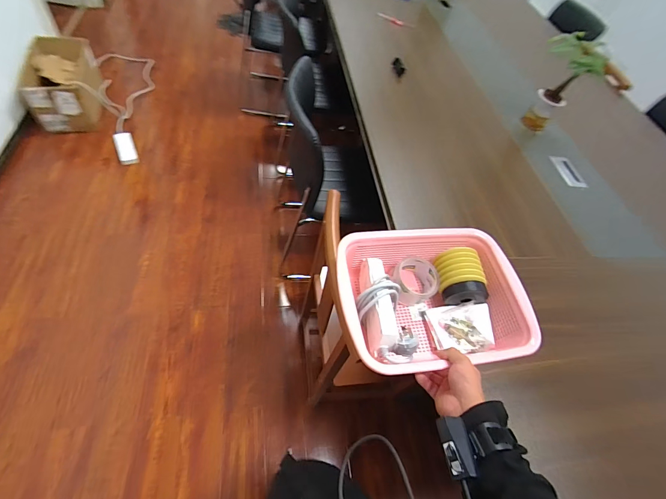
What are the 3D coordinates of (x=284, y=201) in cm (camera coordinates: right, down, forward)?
(-24.4, -24.2, 169.9)

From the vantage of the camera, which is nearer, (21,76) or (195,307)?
(195,307)

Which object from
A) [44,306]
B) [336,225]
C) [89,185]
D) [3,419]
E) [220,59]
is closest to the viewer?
[336,225]

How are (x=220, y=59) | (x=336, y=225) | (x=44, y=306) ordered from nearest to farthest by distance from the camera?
(x=336, y=225) → (x=44, y=306) → (x=220, y=59)

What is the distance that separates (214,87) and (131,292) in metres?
1.371

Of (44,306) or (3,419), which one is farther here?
(44,306)

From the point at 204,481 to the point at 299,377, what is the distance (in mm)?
427

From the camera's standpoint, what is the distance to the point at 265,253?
1.544 metres

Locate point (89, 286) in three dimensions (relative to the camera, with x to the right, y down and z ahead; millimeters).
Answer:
(-946, 143, 1319)

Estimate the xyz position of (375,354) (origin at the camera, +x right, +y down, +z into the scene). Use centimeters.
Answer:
(7.0, 17.2, 56.0)

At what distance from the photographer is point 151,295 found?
1.351m

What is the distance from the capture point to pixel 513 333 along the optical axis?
24.70 inches

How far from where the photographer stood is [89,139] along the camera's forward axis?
168.9 centimetres

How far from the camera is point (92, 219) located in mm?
1483

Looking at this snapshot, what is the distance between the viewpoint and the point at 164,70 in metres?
2.156

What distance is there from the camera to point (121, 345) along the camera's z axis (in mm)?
1224

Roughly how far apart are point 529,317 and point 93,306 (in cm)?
142.7

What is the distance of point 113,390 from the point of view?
1.145 m

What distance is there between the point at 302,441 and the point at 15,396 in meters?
0.928

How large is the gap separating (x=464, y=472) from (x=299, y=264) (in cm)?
113.8

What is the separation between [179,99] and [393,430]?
2061 millimetres

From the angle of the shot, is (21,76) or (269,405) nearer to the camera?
(269,405)

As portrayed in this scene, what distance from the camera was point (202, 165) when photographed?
1768mm
